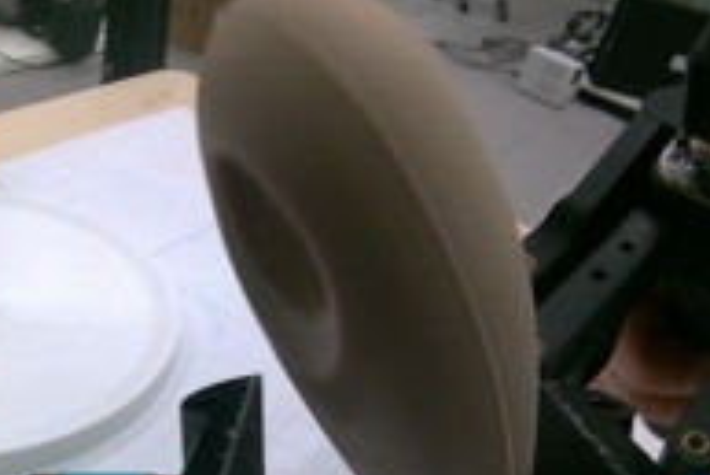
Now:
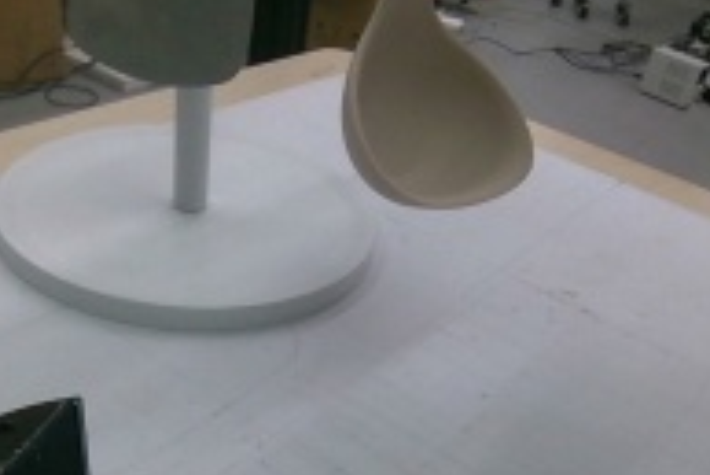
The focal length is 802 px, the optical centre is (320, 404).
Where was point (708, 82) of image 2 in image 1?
[581, 83]
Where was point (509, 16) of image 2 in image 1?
[391, 7]
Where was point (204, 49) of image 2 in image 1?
out of view
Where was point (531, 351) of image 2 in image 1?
out of view
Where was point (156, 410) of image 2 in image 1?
out of view
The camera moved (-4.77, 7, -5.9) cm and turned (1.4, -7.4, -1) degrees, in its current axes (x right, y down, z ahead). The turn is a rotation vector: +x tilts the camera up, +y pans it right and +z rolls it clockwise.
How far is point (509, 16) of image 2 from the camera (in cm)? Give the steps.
In image 1: (391, 7)
Lens distortion: small
Corrected for the turn = (391, 7) rotated by (-1.4, 7.4, 1) degrees = (503, 26)
Disparity in y = 26 − 16 = 10 px
Pixels from centre = 26 − 404 = -378 px
Depth = (focal length × move down − pixels from centre × move ahead) / disparity = (802 × 7 − (-378) × (-5.9)) / 10 = (5614 − 2230.2) / 10 = 3383.8 / 10 = 338.4 cm
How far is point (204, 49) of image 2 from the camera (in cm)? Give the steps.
In image 1: out of view, so can't triangulate
Depth ≈ 34.1 cm
